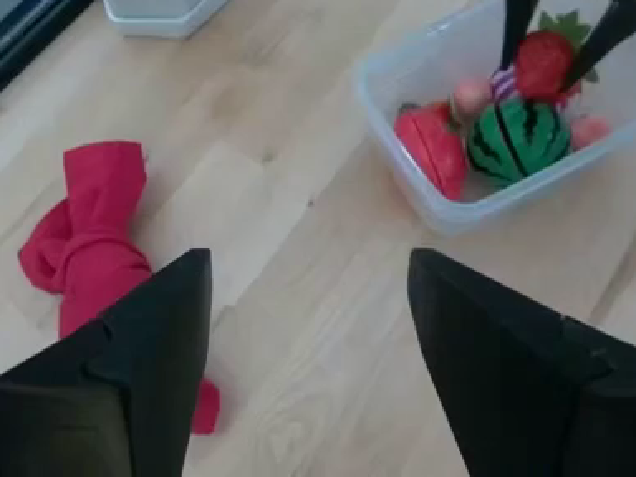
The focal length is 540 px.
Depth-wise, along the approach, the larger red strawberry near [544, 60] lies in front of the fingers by 8.3 inches.
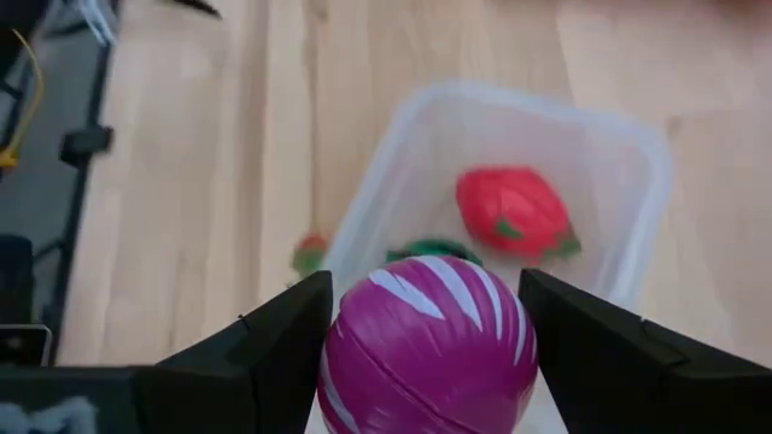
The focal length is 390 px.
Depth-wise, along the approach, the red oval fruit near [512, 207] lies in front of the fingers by 3.8 inches.
